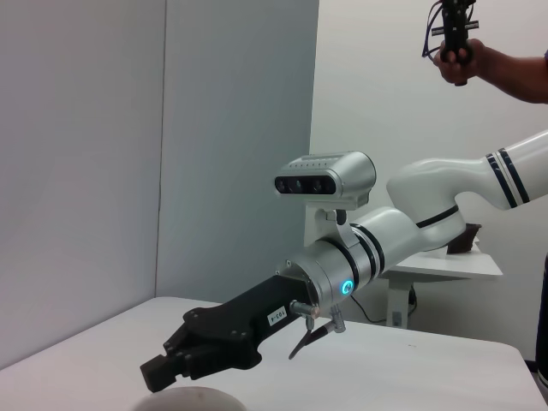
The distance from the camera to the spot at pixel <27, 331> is 0.6 m.
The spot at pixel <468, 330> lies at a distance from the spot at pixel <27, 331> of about 2.1 m.
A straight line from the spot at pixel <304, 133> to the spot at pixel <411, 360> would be 0.8 m long.
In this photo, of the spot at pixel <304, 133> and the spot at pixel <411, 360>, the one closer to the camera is the spot at pixel <411, 360>.
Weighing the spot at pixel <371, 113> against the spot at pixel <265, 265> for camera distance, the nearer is the spot at pixel <265, 265>.
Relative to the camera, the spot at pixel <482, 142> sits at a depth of 2.3 m.
